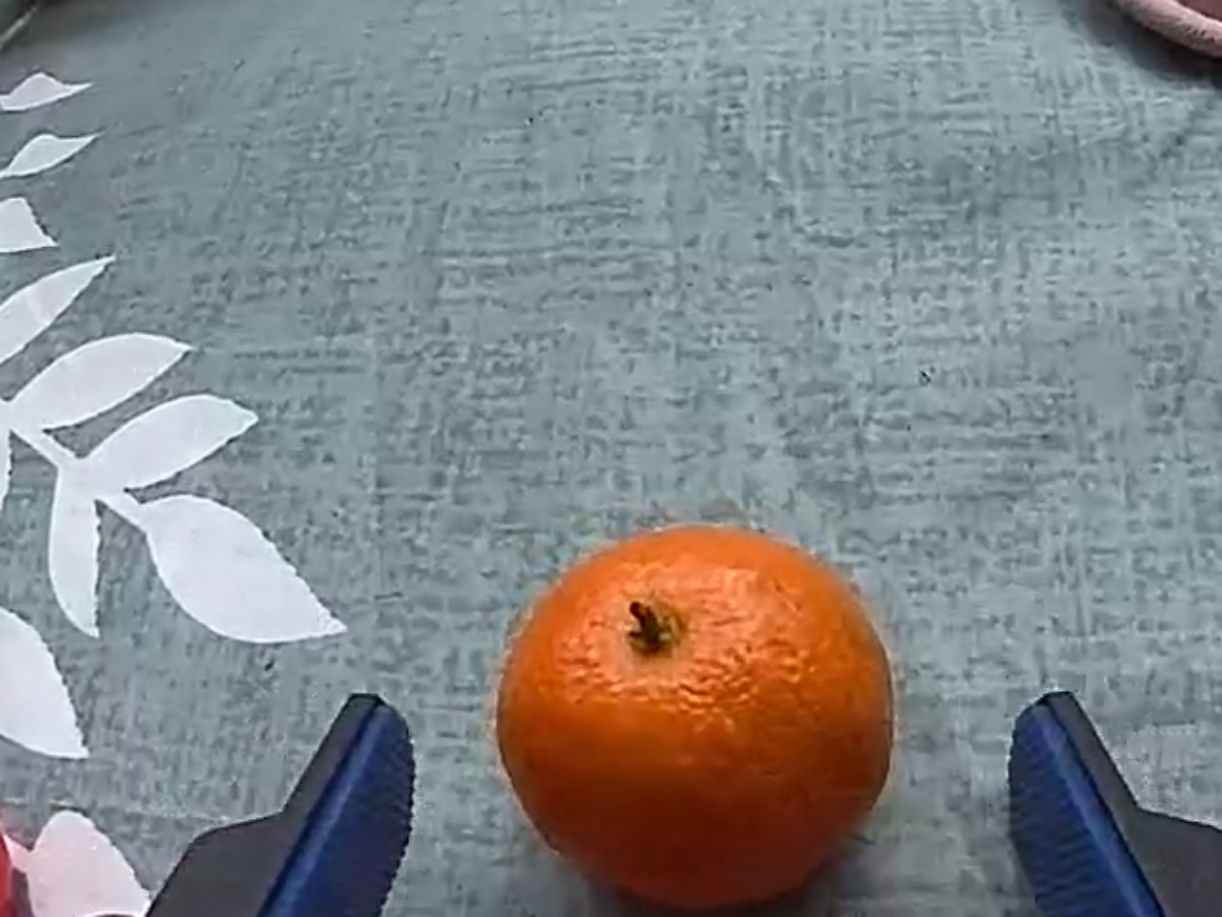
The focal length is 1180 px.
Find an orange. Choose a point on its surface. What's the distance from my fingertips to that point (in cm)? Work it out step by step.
Where the fingertips would meet: at (711, 746), depth ~ 12.9 cm
Orange: at (697, 690), depth ~ 10.4 cm
Forward = object depth - fingertip depth = 10.4 - 12.9 = -2.5 cm
Right of the fingertips ~ -0.1 cm
Down from the fingertips ~ -1.2 cm
Straight-line distance = sqrt(forward**2 + right**2 + down**2) = sqrt((-2.5)**2 + (-0.1)**2 + (-1.2)**2) = 2.8 cm
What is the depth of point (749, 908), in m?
0.12
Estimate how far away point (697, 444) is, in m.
0.15
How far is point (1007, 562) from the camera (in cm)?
13.7
